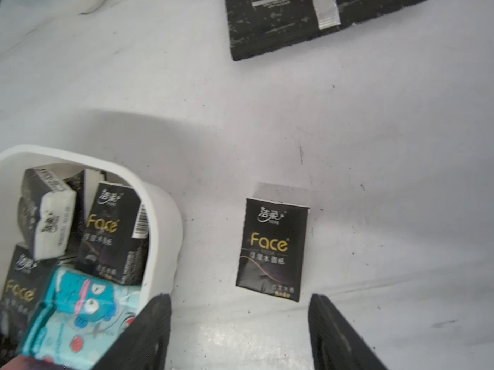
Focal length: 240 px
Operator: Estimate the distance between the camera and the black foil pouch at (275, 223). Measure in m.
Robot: 0.170
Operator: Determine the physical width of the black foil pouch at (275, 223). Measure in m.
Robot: 0.043
